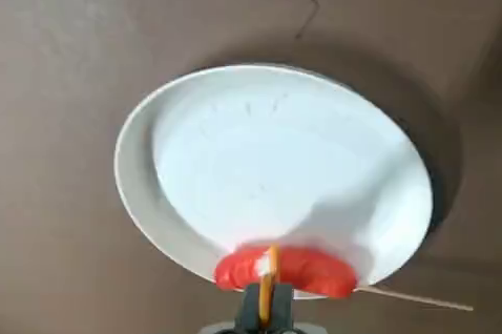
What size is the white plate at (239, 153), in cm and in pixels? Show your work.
Actual size ≈ 18.0 cm
Edge pixels: (114, 168), (429, 177)
Apparent size = √((429 − 114)² + (177 − 168)²) = 315 px
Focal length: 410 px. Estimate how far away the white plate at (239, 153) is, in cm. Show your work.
Depth = focal length × actual size ÷ apparent size = 410 × 18.0 ÷ 315 = 23.4 cm
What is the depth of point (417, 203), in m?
0.23
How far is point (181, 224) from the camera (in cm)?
28.1
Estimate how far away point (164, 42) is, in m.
0.20
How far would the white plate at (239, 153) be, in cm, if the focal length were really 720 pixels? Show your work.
Depth = focal length × actual size ÷ apparent size = 720 × 18.0 ÷ 315 = 41.1 cm
